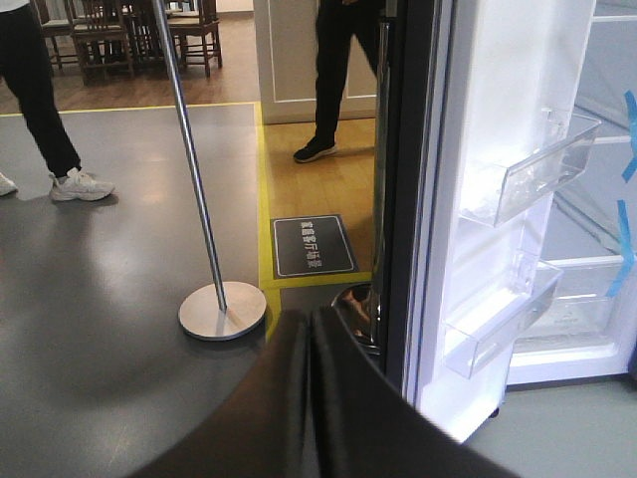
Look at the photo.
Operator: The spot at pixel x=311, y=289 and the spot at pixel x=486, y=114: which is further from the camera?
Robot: spot at pixel x=311, y=289
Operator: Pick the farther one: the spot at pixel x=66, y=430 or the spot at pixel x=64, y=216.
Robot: spot at pixel x=64, y=216
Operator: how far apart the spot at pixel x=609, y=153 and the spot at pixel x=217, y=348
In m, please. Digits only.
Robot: 1.13
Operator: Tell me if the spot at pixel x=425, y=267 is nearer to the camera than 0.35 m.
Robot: nope
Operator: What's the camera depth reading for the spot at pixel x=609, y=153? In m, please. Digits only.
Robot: 1.15
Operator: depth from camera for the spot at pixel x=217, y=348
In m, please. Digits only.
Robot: 1.42
